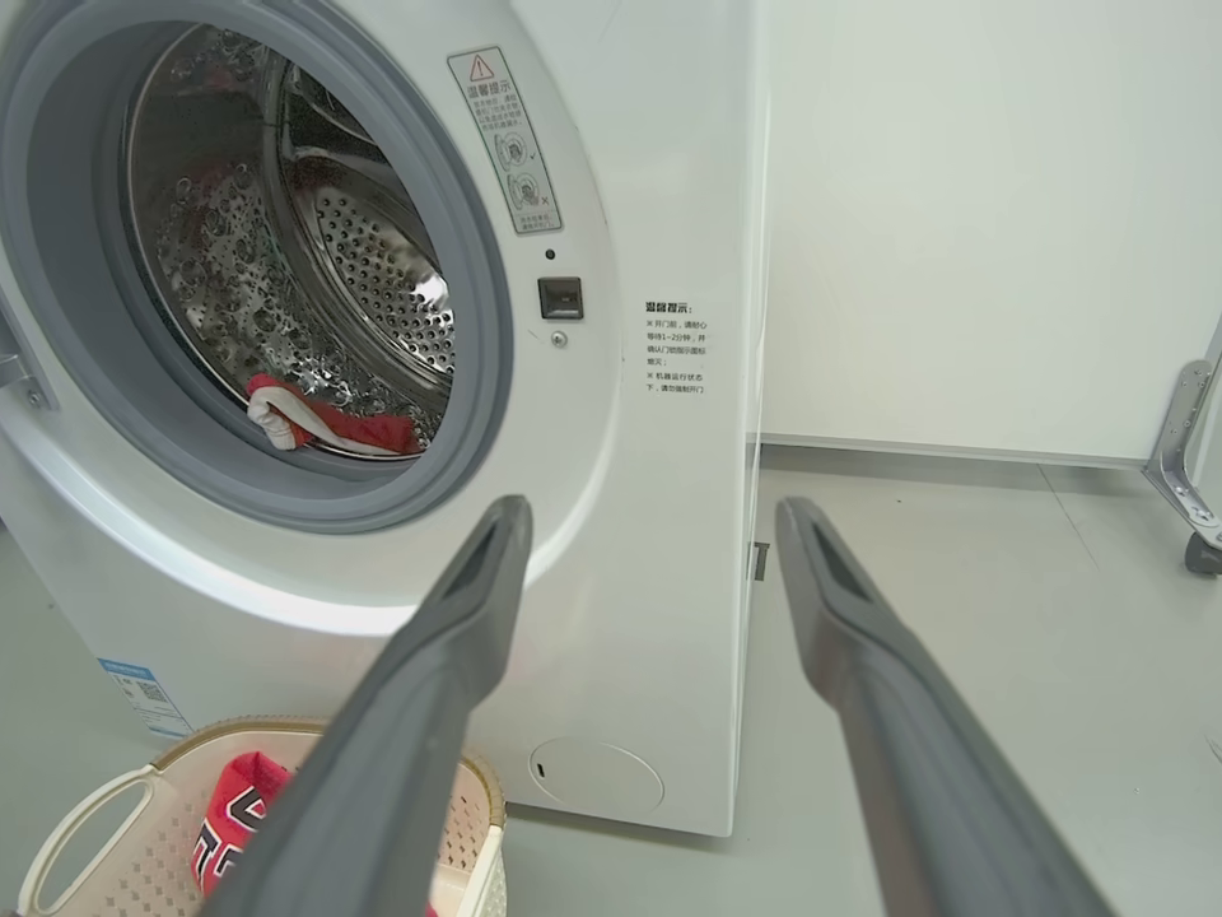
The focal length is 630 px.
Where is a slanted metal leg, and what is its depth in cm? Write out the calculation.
Location: (1169, 462)
Opposite edges: (1173, 391), (1204, 572)
Size in pixels = sqrt((1204 - 1173)^2 + (572 - 391)^2) = 184 px
Actual size: about 24.5 cm
Distance = focal length * actual size / size in pixels = 630 * 24.5 / 184 = 83.9 cm
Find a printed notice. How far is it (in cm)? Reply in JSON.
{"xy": [479, 68], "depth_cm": 26.8}
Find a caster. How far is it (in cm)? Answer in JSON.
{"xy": [1208, 562], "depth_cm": 77.5}
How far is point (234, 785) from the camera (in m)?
0.47
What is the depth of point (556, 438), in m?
0.36
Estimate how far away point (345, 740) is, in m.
0.07
